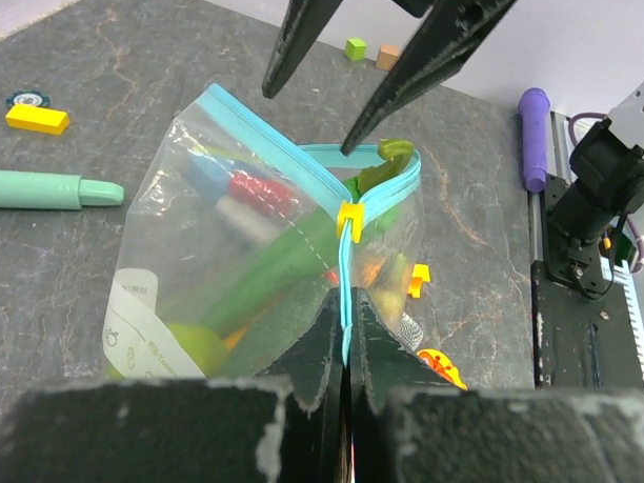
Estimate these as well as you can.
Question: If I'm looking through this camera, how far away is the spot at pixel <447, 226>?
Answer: Approximately 53.0 centimeters.

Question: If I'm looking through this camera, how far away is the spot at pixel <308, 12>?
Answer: Approximately 18.3 centimeters.

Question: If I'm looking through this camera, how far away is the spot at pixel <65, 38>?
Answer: Approximately 61.9 centimeters.

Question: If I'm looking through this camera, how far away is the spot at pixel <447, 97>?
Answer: Approximately 72.9 centimeters.

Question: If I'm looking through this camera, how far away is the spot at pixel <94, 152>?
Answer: Approximately 49.7 centimeters.

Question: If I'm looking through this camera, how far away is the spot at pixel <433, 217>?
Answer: Approximately 53.6 centimeters.

